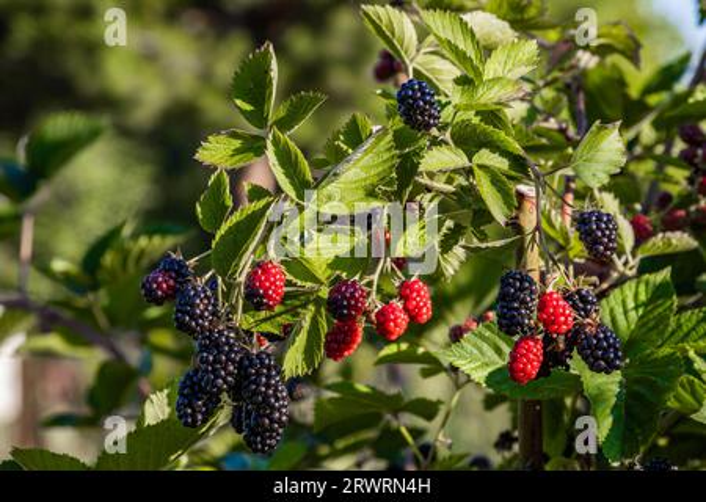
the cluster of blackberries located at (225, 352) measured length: 0.080 metres
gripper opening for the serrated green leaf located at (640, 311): 0.039 metres
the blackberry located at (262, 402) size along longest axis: 0.037 metres
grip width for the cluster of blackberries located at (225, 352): 0.044 metres
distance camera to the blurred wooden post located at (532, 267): 0.638 metres
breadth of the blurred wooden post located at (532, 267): 0.011 metres
